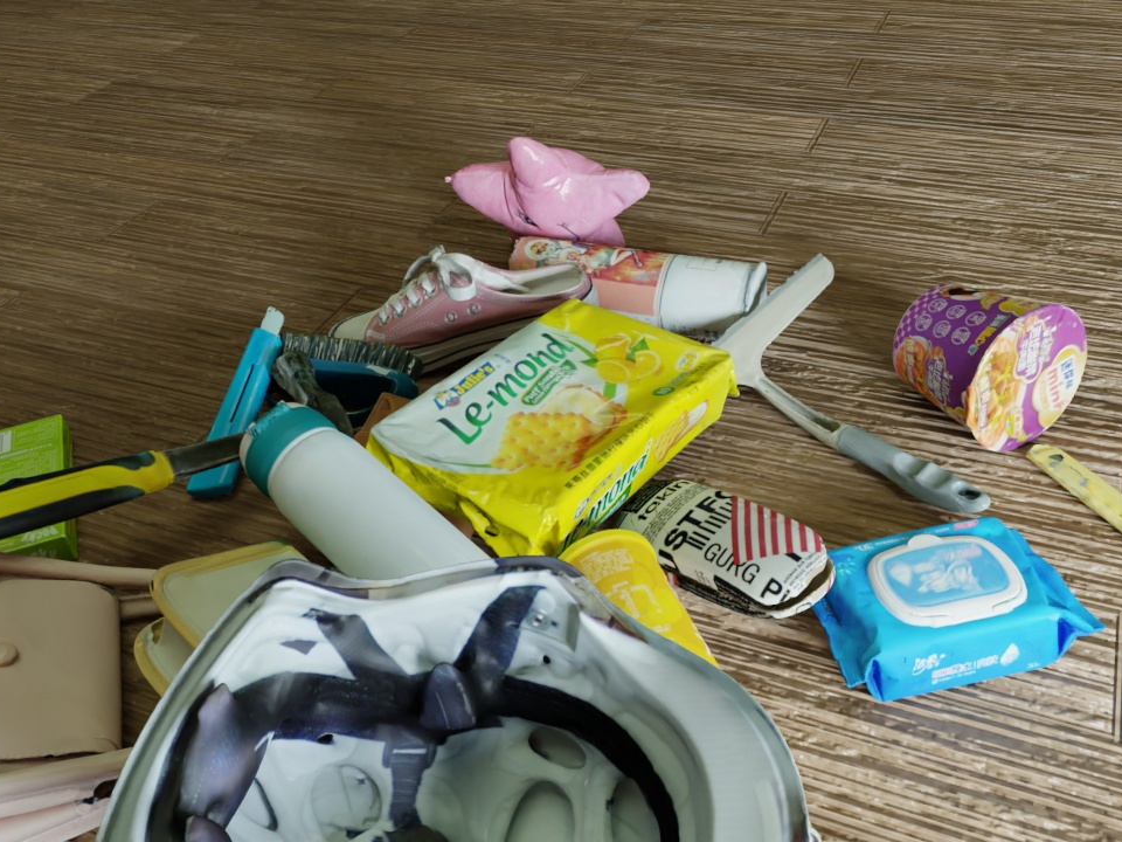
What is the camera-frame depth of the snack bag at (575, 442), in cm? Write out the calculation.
Opposite edges: (443, 513), (702, 343)
True size parallel to the image plane ≈ 21.3 cm
Size in the image = √((702 − 443)² + (513 − 343)²) = 310 px
Focal length ≈ 1070 px
Depth = focal length × true size ÷ size in the image = 1070 × 21.3 ÷ 310 = 73.5 cm
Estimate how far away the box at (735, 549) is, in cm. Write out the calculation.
Opposite edges: (621, 507), (827, 592)
True size parallel to the image plane ≈ 13.8 cm
Size in the image = √((827 − 621)² + (592 − 507)²) = 223 px
Depth = focal length × true size ÷ size in the image = 1070 × 13.8 ÷ 223 = 66.2 cm
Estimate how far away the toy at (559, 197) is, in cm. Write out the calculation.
Opposite edges: (445, 178), (621, 230)
True size parallel to the image plane ≈ 16.8 cm
Size in the image = √((621 − 445)² + (230 − 178)²) = 184 px
Depth = focal length × true size ÷ size in the image = 1070 × 16.8 ÷ 184 = 97.7 cm
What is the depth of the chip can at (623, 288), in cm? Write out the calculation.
Opposite edges: (508, 266), (764, 295)
True size parallel to the image plane ≈ 22.2 cm
Size in the image = √((764 − 508)² + (295 − 266)²) = 258 px
Depth = focal length × true size ÷ size in the image = 1070 × 22.2 ÷ 258 = 92.1 cm
